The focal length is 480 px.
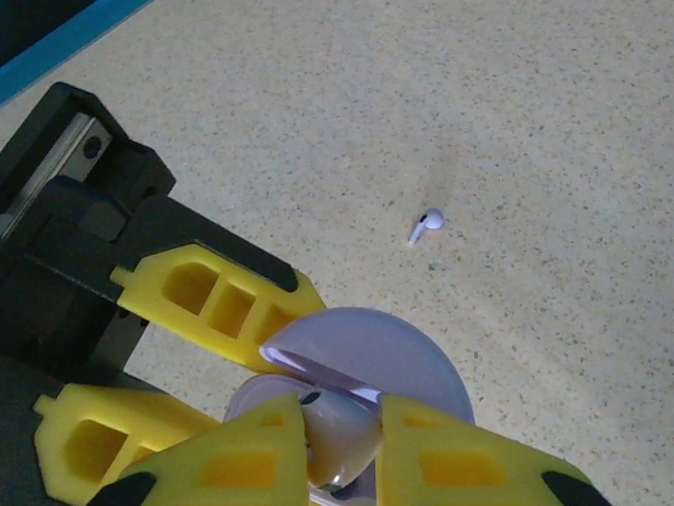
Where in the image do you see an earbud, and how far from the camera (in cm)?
(340, 432), 8.5 cm

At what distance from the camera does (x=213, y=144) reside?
448mm

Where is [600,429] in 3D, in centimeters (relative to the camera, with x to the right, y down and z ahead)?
(16.7, 11.2, 30.2)

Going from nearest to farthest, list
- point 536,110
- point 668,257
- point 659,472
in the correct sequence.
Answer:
point 659,472
point 668,257
point 536,110

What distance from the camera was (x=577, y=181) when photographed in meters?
0.37

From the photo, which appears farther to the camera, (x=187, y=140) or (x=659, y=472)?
(x=187, y=140)

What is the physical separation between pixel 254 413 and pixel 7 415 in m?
0.05

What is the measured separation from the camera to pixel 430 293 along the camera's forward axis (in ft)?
1.17

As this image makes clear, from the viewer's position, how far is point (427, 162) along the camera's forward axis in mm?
401

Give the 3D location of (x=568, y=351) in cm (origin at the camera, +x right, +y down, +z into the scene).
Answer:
(15.8, 6.7, 32.4)

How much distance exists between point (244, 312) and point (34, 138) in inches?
2.51

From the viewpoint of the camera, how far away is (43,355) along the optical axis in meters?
0.12

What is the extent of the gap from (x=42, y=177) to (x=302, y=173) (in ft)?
1.03

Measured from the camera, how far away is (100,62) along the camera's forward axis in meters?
0.52

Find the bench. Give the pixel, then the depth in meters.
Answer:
[557, 93], 0.407 meters

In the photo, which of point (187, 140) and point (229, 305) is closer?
point (229, 305)

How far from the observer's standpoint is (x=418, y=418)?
0.08m

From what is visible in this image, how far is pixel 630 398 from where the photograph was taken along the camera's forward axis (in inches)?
12.06

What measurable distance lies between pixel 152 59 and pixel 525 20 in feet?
1.26
